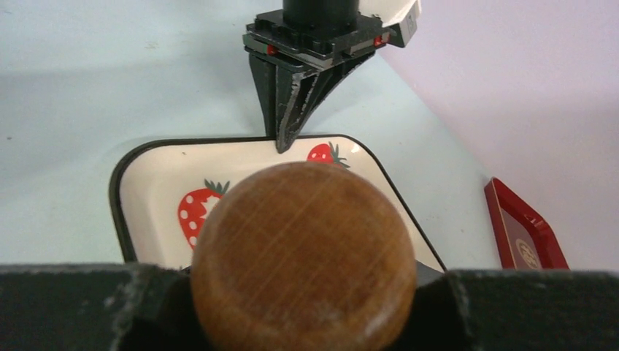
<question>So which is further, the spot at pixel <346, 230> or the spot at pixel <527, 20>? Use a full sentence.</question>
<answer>Of the spot at pixel <346, 230> and the spot at pixel <527, 20>, the one sitting further away is the spot at pixel <527, 20>.</answer>
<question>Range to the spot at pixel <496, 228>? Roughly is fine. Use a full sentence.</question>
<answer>The distance between the lens and the spot at pixel <496, 228> is 466 millimetres.</answer>
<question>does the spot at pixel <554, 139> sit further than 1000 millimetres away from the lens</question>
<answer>No</answer>
